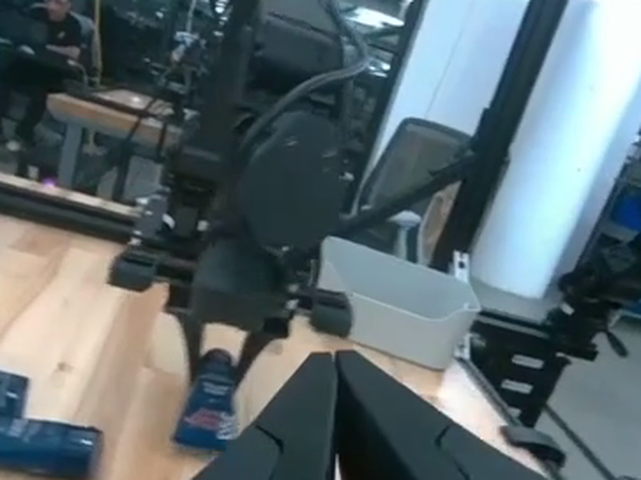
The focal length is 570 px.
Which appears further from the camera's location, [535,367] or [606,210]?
[606,210]

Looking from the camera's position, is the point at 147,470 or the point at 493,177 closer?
the point at 147,470

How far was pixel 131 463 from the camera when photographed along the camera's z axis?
0.353 meters

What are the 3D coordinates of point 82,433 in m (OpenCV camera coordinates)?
(-0.141, 0.114, 0.324)

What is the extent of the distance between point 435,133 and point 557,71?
2.074m

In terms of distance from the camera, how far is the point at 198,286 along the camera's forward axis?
35.3 centimetres

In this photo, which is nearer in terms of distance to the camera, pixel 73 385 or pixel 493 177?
pixel 73 385

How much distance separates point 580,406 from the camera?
303.5 cm

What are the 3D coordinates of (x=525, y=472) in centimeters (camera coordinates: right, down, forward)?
(2.2, 2.5, 6.2)

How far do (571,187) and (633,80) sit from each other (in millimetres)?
840

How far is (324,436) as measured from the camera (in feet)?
0.230

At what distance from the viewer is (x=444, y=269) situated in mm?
814

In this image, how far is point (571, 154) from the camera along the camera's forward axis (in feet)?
14.466

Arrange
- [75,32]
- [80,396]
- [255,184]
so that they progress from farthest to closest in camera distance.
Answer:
[75,32] → [80,396] → [255,184]

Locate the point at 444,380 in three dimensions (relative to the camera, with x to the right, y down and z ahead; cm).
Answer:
(13.6, 15.7, 63.7)

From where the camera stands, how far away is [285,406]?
79 millimetres

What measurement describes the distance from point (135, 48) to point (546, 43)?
412.3cm

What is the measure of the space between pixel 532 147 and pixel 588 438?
2.427m

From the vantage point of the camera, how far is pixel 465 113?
4.834 meters

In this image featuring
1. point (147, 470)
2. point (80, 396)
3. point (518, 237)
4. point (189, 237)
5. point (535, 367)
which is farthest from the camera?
point (518, 237)

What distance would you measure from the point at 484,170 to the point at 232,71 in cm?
48.4

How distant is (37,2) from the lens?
13.637ft

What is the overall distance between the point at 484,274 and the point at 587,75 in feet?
5.372
